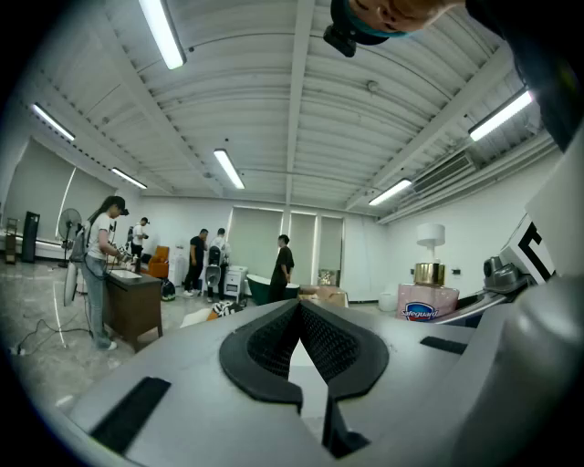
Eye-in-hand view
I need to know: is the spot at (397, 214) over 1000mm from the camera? Yes.
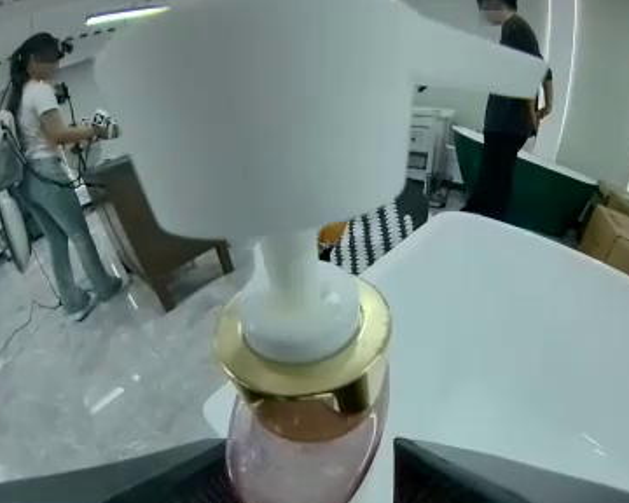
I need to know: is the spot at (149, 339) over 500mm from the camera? Yes.
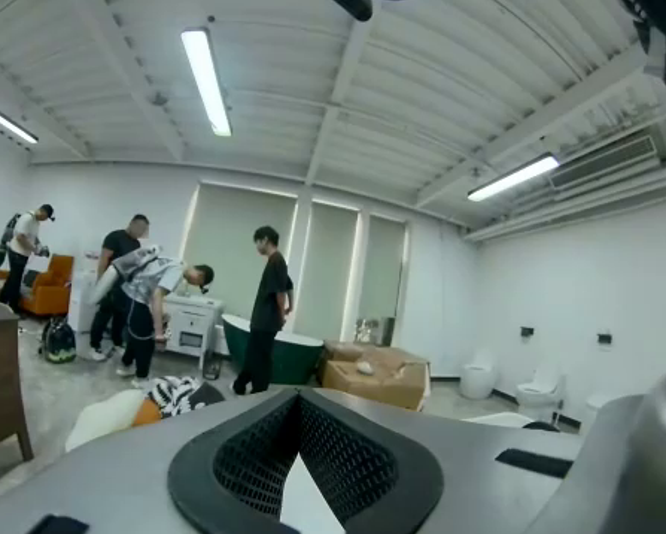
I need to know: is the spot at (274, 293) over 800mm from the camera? Yes.
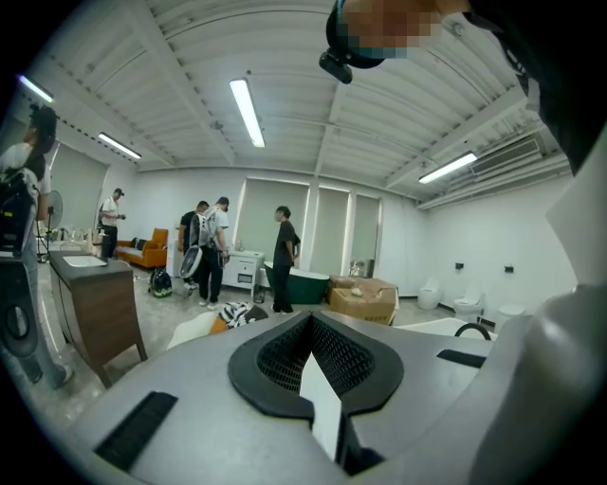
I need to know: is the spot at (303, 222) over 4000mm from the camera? No.
